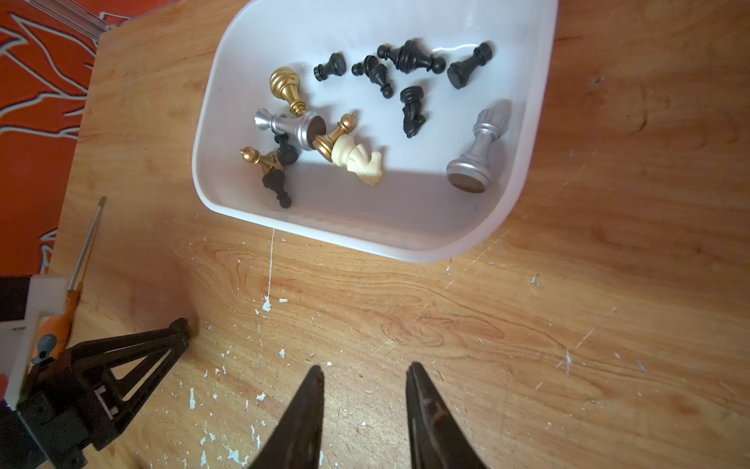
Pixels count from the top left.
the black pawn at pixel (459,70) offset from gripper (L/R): 6.3 cm to the right
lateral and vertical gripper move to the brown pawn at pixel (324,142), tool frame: 3.7 cm to the left; 5.0 cm up
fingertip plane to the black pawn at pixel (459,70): 14.6 cm
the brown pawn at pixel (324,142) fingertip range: 17.2 cm
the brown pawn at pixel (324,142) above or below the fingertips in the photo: above
